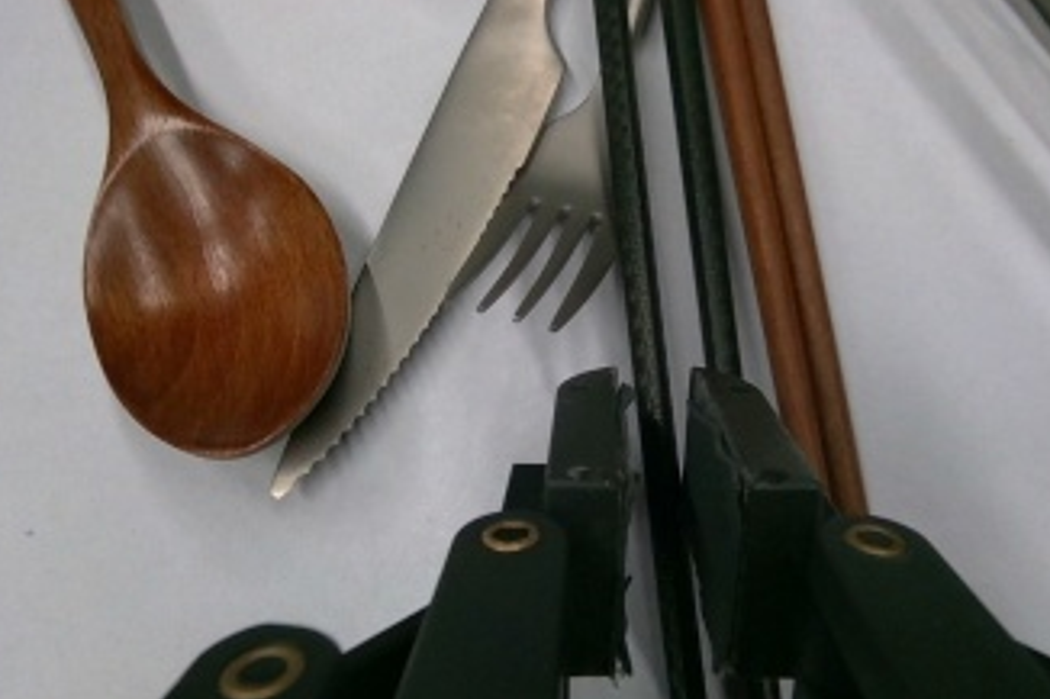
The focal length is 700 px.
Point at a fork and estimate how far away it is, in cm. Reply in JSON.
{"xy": [555, 194], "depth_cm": 12.8}
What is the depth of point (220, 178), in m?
0.116
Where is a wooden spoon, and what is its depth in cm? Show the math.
Position in the image: (214, 262)
Opposite edges: (90, 226), (325, 211)
Span in the image = sqrt((325 - 90)^2 + (226 - 211)^2) = 235 px
Physical span ≈ 3.9 cm
Depth = focal length * physical span / span in the image = 700 * 3.9 / 235 = 11.6 cm
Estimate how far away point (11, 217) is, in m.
0.129
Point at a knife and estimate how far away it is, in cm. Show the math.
Position in the image: (510, 69)
Opposite edges: (380, 229), (462, 266)
Span in the image = sqrt((462 - 380)^2 + (266 - 229)^2) = 90 px
Physical span ≈ 1.6 cm
Depth = focal length * physical span / span in the image = 700 * 1.6 / 90 = 12.4 cm
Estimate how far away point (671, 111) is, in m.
0.138
